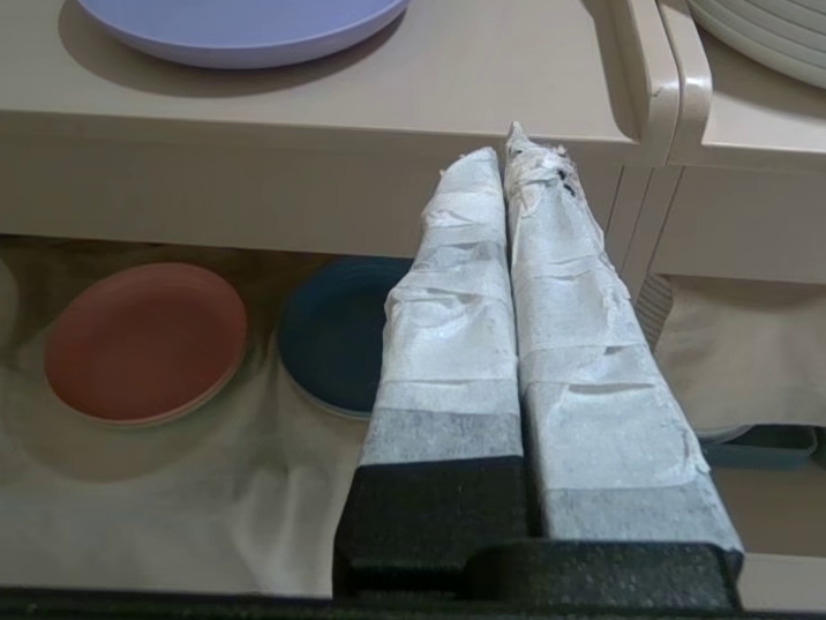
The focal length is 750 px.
Would swinging the camera right bring the salmon-pink plate at 148,335 closer to the middle of the image?
no

If the wrist turned the camera away from the salmon-pink plate at 148,335, would it be turning right or left?
right

